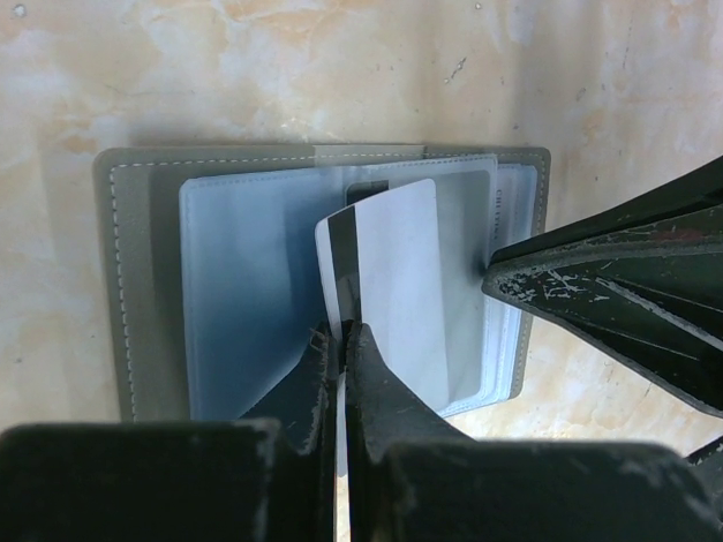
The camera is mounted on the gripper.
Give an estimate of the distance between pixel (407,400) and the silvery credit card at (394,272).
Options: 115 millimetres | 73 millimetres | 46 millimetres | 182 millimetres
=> 73 millimetres
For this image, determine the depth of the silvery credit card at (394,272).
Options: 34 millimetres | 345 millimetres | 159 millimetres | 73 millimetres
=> 159 millimetres
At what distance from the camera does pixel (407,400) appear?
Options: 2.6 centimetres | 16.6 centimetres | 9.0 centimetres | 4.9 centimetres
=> 9.0 centimetres
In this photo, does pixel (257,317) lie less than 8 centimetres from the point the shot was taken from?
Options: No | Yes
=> No
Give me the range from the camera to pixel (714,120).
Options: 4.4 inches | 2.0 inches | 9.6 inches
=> 9.6 inches
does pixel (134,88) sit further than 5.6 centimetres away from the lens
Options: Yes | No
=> Yes
